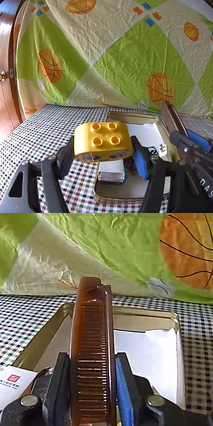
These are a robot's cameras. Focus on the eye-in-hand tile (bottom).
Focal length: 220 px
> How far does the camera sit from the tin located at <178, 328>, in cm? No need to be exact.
About 30 cm.
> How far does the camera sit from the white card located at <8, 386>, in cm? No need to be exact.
About 19 cm.
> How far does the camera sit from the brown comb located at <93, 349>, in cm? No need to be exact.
About 12 cm.
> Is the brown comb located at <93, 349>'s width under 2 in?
Yes
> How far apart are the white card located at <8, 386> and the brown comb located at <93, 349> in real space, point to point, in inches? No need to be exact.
roughly 5 in
